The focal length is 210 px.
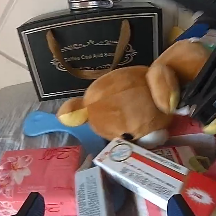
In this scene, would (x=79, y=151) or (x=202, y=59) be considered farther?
(x=79, y=151)

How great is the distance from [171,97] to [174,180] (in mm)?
76

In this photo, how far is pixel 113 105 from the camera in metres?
0.220

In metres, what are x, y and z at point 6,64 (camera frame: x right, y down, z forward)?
(-0.278, -0.129, 0.525)

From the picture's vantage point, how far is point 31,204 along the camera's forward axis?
92 mm

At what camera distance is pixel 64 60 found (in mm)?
399

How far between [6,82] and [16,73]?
0.158 feet

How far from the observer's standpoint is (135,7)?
0.355 metres

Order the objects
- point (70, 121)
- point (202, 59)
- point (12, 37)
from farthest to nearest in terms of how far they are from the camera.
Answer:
point (12, 37) > point (70, 121) > point (202, 59)

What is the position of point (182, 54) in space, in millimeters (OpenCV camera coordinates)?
(69, -52, 184)

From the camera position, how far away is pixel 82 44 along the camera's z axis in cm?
38.7

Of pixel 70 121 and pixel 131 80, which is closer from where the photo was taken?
pixel 131 80

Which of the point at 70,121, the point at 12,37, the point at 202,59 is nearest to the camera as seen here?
the point at 202,59

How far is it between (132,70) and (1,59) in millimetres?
441

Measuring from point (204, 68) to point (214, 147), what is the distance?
128mm

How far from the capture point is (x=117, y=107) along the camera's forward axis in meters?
0.218

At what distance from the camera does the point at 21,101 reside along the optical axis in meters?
0.478

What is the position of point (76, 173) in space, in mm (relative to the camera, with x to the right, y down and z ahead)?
(-33, 69, 214)

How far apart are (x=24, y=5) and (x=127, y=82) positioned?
1.269 feet

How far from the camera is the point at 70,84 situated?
0.436 meters

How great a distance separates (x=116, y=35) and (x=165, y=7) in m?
0.176

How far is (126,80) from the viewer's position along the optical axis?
217 millimetres

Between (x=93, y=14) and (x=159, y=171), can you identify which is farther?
(x=93, y=14)
